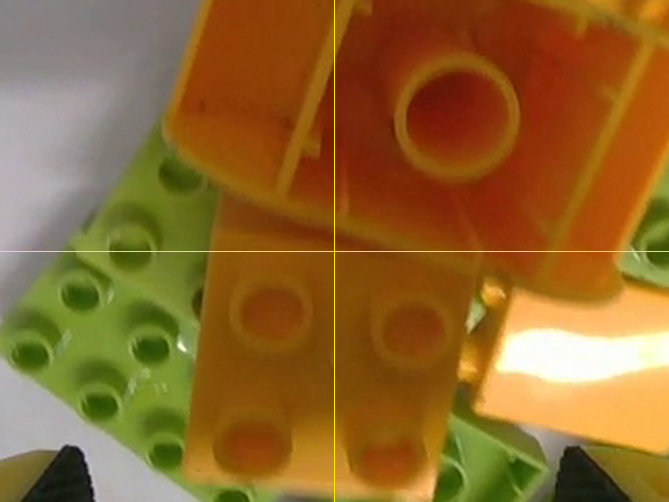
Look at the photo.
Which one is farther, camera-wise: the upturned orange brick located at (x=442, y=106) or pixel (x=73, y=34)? pixel (x=73, y=34)
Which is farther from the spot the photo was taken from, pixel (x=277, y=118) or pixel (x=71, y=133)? pixel (x=71, y=133)
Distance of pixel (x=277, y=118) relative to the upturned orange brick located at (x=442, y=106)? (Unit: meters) 0.020
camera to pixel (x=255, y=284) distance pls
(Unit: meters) 0.092
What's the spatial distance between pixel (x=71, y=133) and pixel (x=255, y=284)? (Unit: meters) 0.072
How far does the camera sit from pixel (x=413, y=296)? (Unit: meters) 0.093
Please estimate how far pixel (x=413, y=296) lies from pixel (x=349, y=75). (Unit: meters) 0.027
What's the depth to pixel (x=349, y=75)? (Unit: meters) 0.096
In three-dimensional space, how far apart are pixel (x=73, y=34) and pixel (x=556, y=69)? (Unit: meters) 0.089
